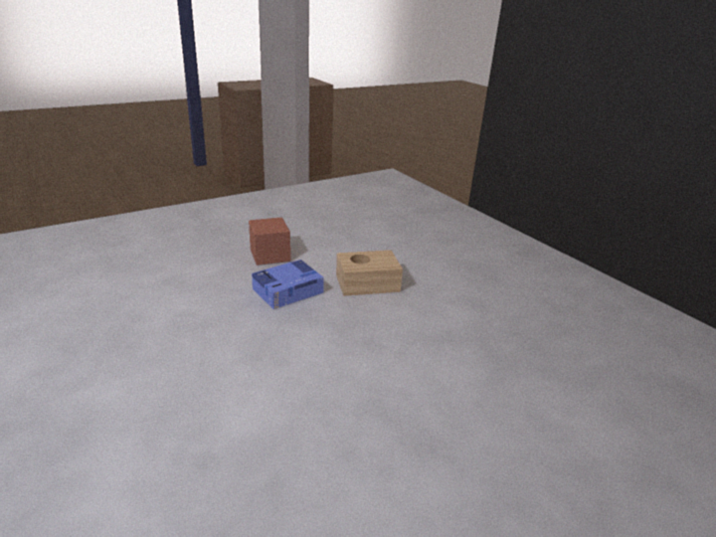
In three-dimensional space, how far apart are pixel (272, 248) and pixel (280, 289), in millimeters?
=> 96
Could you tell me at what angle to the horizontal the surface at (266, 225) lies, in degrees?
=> 0
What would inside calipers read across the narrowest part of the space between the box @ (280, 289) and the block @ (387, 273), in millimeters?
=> 21
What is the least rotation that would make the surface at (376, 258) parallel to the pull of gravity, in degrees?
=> 90
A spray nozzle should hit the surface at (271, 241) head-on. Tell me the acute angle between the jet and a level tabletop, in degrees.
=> 0
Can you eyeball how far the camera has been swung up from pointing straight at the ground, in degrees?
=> 61
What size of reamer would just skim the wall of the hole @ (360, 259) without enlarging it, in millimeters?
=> 23
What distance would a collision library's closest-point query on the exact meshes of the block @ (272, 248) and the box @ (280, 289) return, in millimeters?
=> 35
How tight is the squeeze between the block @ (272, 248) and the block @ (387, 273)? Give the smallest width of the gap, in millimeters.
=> 64
